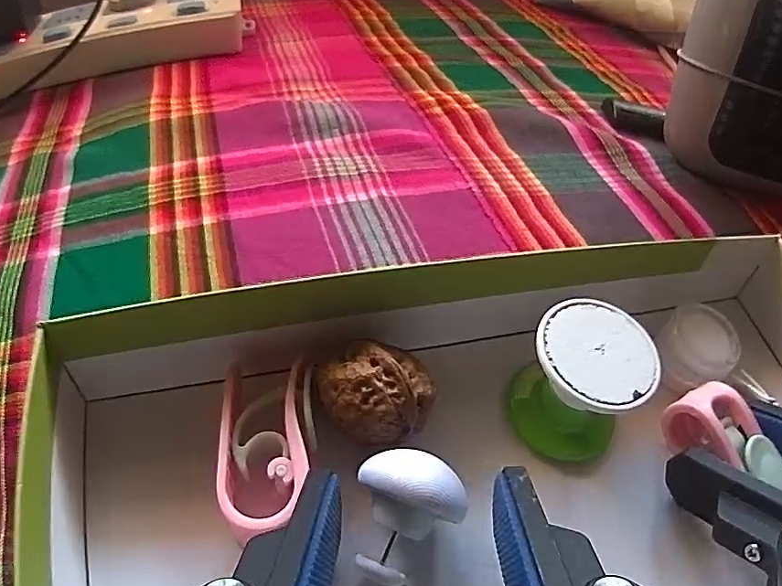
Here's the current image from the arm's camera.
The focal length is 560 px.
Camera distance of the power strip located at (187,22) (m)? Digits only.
0.257

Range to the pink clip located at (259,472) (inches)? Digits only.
4.8

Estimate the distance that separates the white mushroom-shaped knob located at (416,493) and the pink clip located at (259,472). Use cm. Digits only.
3.6

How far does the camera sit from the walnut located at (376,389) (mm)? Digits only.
129

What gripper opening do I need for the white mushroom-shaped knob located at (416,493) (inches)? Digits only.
0.8

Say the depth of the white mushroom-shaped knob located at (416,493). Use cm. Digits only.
11.6

